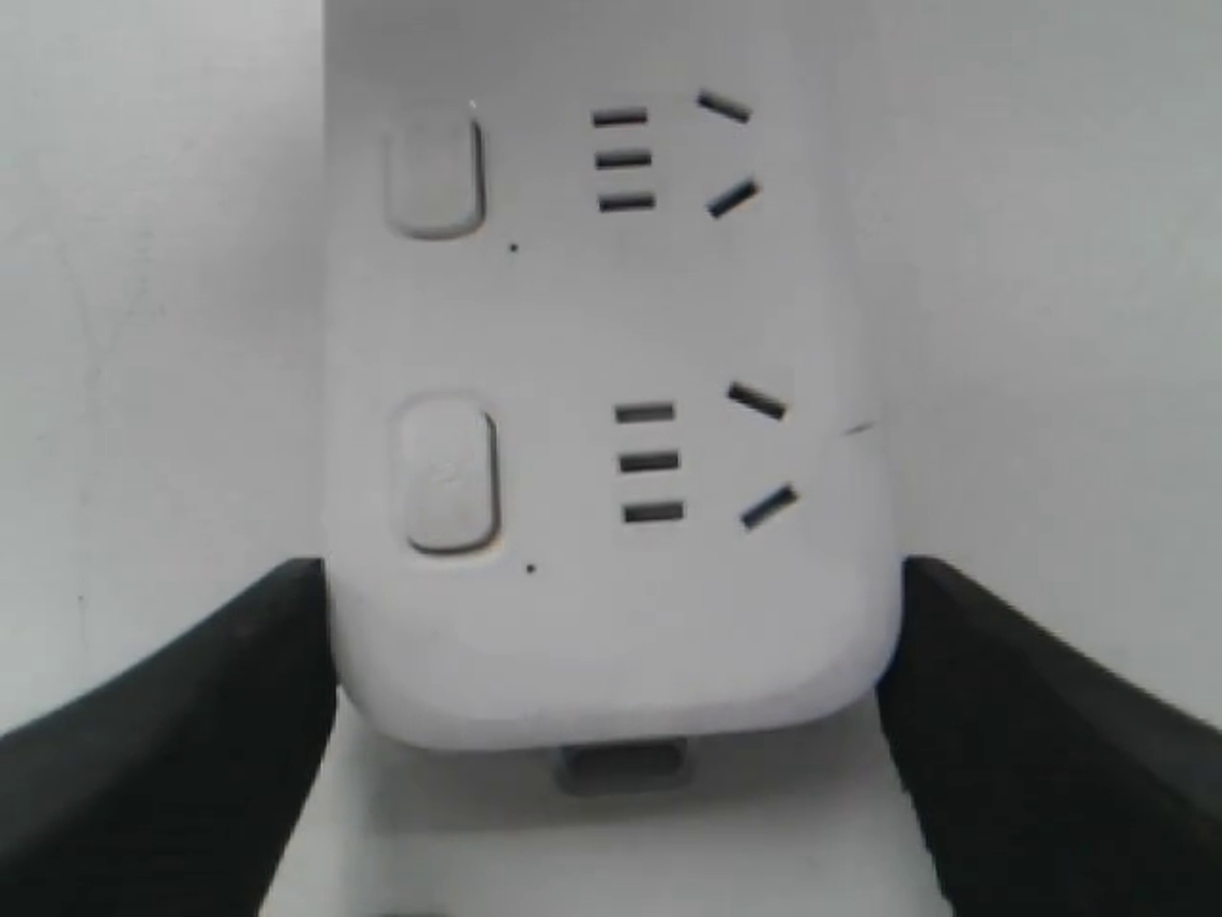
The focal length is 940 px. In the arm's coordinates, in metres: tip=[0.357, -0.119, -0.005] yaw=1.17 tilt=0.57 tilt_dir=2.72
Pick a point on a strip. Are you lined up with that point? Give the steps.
Strip: at (611, 575)
Going straight down, the gripper lands at: (620, 666)
Offset right in the image ≈ -0.002 m
Offset up in the image ≈ 0.011 m
Image right, in the arm's axes = (cos(yaw), sin(yaw)) = (cos(1.17), sin(1.17)) = (0.390, 0.921)
Image up, in the arm's axes = (-sin(yaw), cos(yaw)) = (-0.921, 0.390)
Move = offset right · image right + offset up · image up = -0.002 · (0.390, 0.921) + 0.011 · (-0.921, 0.390) = (-0.011, 0.002) m
New position = tip + move = (0.357, -0.119) + (-0.011, 0.002) = (0.346, -0.117) m
Distance to move = √((-0.011)² + 0.002²) = 0.011 m
Lined up (within 0.02 m)? 0.011 < 0.02, so yes
